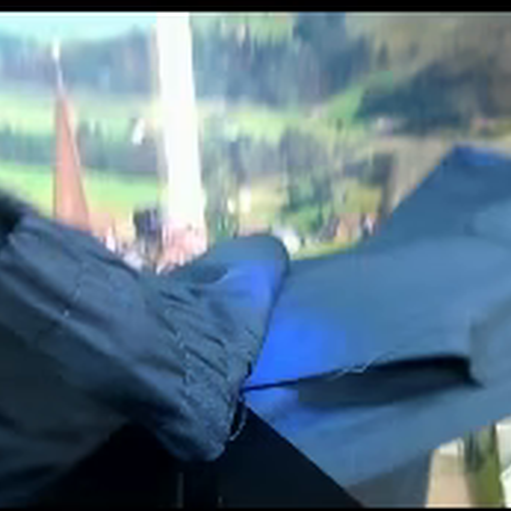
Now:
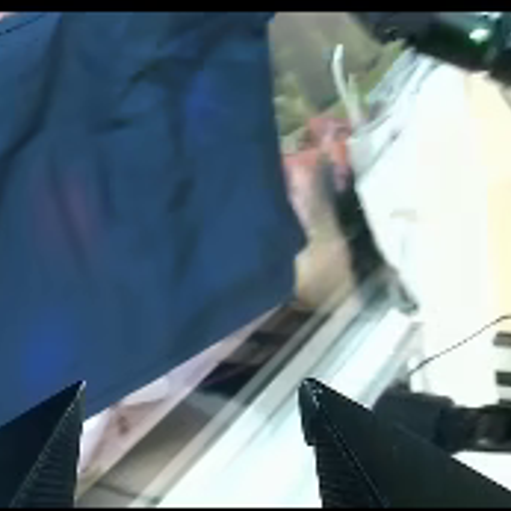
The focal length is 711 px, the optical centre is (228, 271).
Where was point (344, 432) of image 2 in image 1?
on the gripper
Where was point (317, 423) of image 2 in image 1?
on the gripper
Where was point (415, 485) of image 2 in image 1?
on the gripper
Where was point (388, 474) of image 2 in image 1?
on the gripper
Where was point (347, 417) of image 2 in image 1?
on the gripper
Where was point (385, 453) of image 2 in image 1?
on the gripper
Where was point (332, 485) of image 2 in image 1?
on the gripper
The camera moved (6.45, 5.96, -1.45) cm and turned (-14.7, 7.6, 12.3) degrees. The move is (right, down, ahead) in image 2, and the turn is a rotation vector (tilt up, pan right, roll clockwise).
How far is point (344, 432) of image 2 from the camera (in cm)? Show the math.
In image 1: it moves with the camera, so can't triangulate
Depth by eye ≈ 14.0 cm
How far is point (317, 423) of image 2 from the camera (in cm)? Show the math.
In image 1: it moves with the camera, so can't triangulate
Depth by eye ≈ 15.4 cm
